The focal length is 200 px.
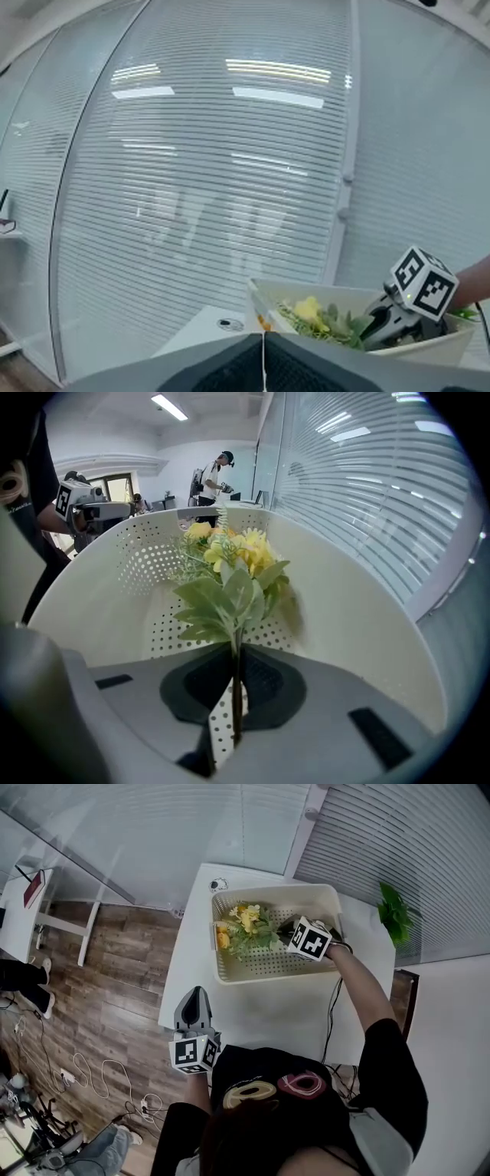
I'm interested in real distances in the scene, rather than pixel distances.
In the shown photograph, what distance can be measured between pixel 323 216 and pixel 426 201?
1.178ft

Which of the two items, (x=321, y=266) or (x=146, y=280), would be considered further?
(x=146, y=280)

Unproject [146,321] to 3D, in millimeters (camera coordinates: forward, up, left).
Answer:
(537, -395, 339)

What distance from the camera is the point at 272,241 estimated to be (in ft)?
1.74

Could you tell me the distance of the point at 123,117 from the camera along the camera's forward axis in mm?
717

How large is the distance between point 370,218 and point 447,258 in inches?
12.98

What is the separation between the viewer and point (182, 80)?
2.325 feet

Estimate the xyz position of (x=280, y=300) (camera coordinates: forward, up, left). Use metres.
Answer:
(0.332, -0.195, -0.066)

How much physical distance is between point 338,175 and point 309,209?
134 mm

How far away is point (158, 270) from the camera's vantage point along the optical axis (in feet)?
1.85

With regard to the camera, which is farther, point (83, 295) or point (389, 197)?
point (83, 295)

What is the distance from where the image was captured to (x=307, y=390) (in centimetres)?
5.3

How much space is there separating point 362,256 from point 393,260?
10.7 cm

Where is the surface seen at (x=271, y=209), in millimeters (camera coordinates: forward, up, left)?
(552, -37, -73)

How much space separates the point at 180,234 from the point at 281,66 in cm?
65.9

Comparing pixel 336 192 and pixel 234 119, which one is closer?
pixel 336 192

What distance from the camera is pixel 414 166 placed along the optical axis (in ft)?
1.71

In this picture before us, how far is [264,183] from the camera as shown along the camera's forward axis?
57.2 centimetres

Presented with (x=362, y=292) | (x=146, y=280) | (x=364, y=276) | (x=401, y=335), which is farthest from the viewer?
(x=146, y=280)

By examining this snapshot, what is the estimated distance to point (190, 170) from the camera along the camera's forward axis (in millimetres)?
618

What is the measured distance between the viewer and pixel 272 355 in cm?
7.9

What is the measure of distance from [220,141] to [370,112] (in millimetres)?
494

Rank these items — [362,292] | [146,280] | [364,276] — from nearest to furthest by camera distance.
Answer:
[362,292] < [364,276] < [146,280]
